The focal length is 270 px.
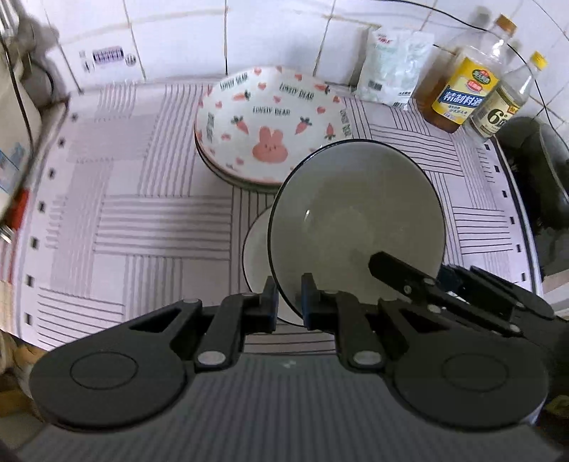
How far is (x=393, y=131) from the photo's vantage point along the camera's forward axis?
401 mm

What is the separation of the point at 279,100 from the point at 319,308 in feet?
1.100

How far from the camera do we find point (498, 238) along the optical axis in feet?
1.182

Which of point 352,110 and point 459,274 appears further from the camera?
point 352,110

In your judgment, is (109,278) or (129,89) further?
(129,89)

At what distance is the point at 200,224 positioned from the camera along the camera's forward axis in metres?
0.304

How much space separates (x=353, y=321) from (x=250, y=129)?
0.306 meters

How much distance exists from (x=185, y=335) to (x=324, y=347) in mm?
240

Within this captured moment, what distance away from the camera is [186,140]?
342 millimetres

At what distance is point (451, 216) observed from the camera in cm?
35.7

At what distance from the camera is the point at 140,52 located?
0.321 m

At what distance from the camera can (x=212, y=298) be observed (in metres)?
0.276

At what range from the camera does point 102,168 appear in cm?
31.0

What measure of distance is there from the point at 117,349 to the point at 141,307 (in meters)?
0.245

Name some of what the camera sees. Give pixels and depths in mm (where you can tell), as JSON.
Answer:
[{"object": "striped mat", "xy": [142, 220], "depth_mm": 295}, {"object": "vinegar bottle", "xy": [505, 103]}, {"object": "dark pot", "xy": [540, 170]}, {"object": "white packet", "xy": [394, 71], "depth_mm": 341}, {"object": "oil bottle", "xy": [462, 92], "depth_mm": 336}]

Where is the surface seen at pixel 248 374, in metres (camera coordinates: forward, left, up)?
(0.055, 0.009, -0.037)

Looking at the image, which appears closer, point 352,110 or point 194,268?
point 194,268

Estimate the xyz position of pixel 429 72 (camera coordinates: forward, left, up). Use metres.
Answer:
(0.388, -0.265, 0.275)
